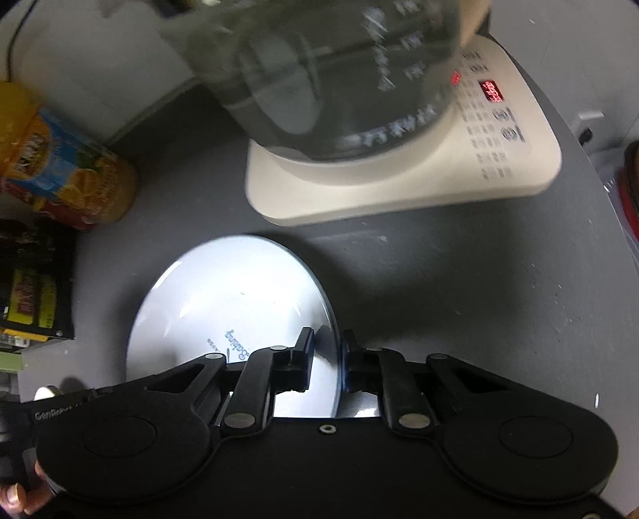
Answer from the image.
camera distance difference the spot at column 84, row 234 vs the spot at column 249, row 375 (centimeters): 22.8
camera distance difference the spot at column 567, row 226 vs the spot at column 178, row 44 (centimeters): 6.3
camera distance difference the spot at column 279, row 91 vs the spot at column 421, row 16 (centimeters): 3.0
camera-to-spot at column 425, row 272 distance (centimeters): 17.5
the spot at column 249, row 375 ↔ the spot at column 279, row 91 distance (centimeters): 10.5
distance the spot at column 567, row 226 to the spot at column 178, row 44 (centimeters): 24.4
